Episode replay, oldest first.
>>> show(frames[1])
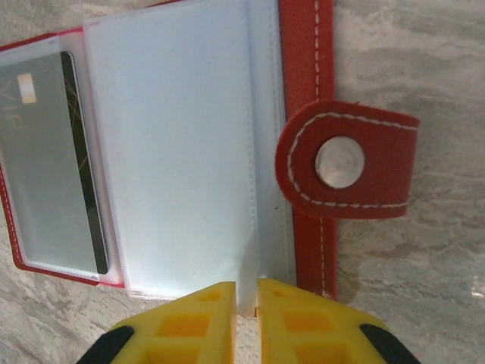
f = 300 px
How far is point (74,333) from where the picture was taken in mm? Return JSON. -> {"result_mm": 157}
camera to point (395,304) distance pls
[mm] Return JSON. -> {"result_mm": 86}
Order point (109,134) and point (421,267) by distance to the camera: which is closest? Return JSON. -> {"result": "point (421,267)"}
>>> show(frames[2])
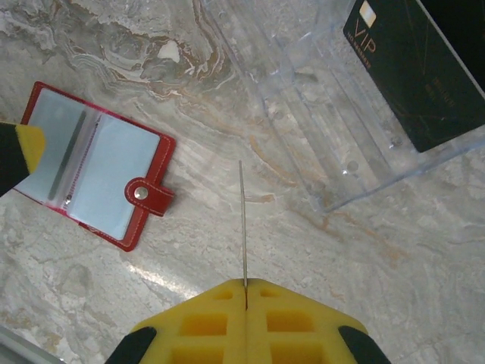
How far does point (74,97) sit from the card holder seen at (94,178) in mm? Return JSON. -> {"result_mm": 81}
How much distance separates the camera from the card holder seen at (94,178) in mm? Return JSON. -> {"result_mm": 262}
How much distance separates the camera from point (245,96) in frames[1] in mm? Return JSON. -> {"result_mm": 87}
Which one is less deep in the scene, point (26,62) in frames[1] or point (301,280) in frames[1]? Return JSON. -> {"result": "point (301,280) in frames[1]"}
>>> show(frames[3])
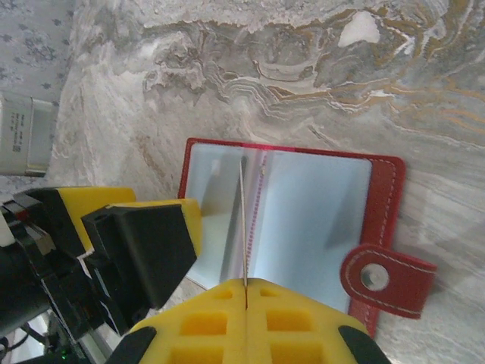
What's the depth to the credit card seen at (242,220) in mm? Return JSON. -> {"result_mm": 186}
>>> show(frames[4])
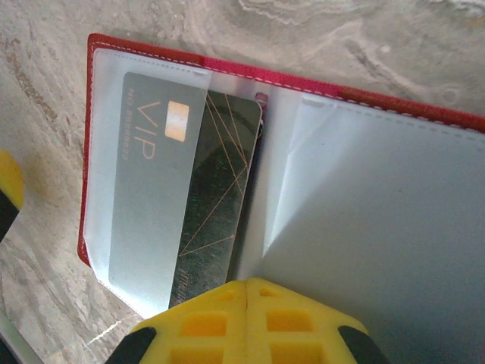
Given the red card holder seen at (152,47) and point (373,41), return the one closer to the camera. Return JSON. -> {"result": "point (373,41)"}
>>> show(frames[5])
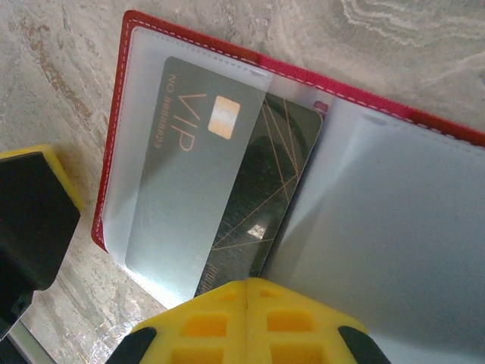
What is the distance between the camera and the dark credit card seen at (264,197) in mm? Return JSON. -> {"result_mm": 92}
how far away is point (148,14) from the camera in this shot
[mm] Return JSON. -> {"result_mm": 109}
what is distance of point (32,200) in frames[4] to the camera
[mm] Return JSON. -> {"result_mm": 182}
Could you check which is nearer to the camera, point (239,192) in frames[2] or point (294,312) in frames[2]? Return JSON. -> {"result": "point (294,312) in frames[2]"}
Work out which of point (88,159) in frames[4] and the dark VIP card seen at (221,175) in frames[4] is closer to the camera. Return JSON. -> {"result": "dark VIP card seen at (221,175) in frames[4]"}
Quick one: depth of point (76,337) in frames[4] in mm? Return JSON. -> {"result_mm": 181}
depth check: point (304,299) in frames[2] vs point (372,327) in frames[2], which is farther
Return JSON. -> {"result": "point (372,327) in frames[2]"}
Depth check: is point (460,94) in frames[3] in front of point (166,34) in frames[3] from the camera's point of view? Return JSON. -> {"result": true}
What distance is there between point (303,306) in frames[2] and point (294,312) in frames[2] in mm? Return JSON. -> {"result_mm": 3}
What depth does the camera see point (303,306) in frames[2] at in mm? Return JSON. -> {"result_mm": 72}
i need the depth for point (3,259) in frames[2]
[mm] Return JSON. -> {"result_mm": 284}
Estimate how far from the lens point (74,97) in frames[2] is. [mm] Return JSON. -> {"result_mm": 274}
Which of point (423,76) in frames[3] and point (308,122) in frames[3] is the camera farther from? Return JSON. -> {"result": "point (308,122) in frames[3]"}
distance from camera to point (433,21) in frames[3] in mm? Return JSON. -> {"result_mm": 127}
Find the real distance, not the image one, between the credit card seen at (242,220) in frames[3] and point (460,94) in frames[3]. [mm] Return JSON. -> {"result_mm": 126}
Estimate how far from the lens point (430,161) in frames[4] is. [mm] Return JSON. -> {"result_mm": 65}
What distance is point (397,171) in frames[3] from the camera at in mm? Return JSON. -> {"result_mm": 131}
